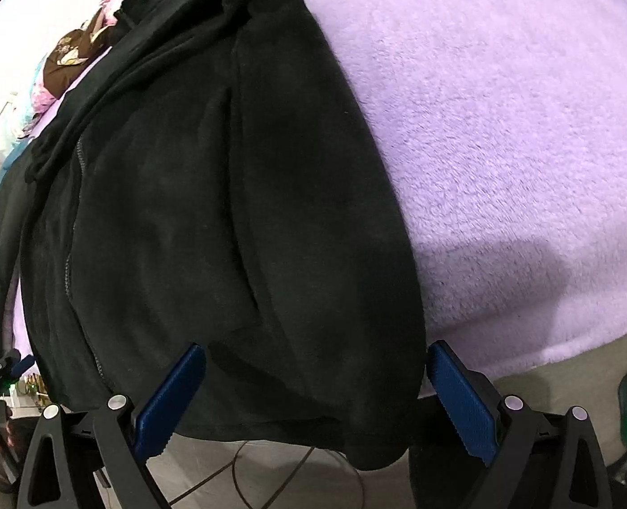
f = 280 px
Point x=247, y=499 is at a depth of 52.5 cm.
The range from the camera to point x=513, y=180 is 8.8 cm.
Ranking point x=143, y=208 and point x=280, y=168 by depth, the farther comes out as point x=143, y=208.
From the lens, point x=219, y=146 is about 12.9 cm away.
The camera sees point x=302, y=254 at a depth of 10.7 cm.
